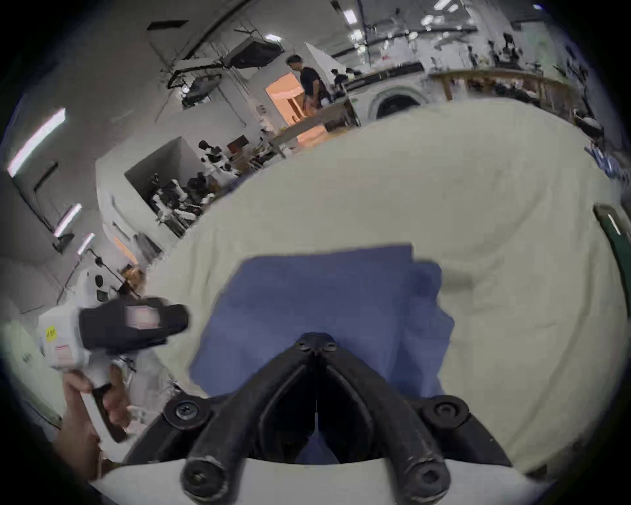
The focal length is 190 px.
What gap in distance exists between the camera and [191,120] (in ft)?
11.961

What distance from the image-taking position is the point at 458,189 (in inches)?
7.32

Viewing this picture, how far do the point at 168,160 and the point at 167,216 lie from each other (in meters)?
3.353

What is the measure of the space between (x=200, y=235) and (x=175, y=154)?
5501 millimetres

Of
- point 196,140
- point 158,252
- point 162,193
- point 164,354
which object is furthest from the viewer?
point 196,140

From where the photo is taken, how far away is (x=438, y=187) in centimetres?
20.7

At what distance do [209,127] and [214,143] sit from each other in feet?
2.013

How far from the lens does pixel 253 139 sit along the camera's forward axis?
17.239ft

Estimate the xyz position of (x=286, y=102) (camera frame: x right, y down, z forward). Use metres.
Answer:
(-0.982, -5.004, 4.890)

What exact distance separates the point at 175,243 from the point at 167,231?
33.0cm

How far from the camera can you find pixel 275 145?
1554mm

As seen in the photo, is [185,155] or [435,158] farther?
[185,155]

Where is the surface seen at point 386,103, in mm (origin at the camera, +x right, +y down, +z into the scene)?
(483, -1015, 942)

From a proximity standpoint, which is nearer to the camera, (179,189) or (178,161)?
(179,189)

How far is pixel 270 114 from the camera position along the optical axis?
517.0 centimetres

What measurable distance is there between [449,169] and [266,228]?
1.140ft

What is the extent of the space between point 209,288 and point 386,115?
1418 millimetres

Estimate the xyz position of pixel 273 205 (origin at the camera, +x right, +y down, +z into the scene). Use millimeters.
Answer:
(-102, -114, 441)

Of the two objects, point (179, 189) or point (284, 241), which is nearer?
point (284, 241)

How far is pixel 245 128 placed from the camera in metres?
4.989

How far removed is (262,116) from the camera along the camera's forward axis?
4875mm

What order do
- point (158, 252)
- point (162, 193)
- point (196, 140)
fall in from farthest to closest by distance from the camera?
point (196, 140) > point (158, 252) > point (162, 193)

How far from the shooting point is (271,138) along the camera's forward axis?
140.6cm
